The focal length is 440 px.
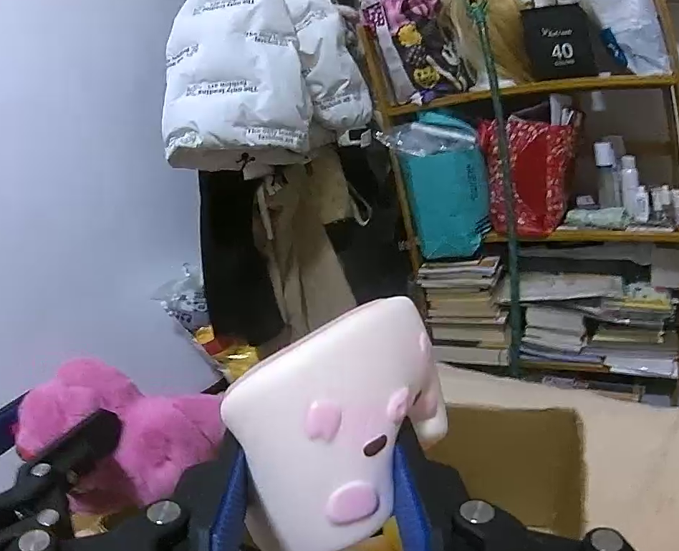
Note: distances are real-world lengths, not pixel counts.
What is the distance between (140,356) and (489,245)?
98.1 cm

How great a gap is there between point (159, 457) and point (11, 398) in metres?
1.066

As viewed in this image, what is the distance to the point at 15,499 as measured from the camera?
0.329 feet

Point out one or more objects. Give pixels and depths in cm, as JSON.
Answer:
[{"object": "pale swirl-ended squishy toy", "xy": [344, 449], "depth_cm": 10.3}]

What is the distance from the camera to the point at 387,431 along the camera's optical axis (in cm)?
10.7

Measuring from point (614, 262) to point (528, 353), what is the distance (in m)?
0.311

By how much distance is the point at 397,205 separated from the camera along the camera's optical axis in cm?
121.0

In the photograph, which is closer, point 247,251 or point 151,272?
point 247,251

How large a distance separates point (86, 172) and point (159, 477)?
112.3cm

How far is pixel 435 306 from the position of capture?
3.586ft

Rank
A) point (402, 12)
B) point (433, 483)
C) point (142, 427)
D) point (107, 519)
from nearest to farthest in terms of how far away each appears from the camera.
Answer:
point (433, 483) < point (142, 427) < point (107, 519) < point (402, 12)

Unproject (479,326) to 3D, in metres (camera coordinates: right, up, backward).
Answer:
(0.347, -0.122, -1.053)

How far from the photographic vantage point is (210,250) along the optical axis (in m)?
1.065

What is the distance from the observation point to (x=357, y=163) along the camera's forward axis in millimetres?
1189

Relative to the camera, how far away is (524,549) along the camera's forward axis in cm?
6.0

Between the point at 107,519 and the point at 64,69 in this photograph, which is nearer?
the point at 107,519

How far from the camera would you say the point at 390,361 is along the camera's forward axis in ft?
0.368

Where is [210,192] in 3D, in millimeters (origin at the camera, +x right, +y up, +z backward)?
(-312, 206, -1043)
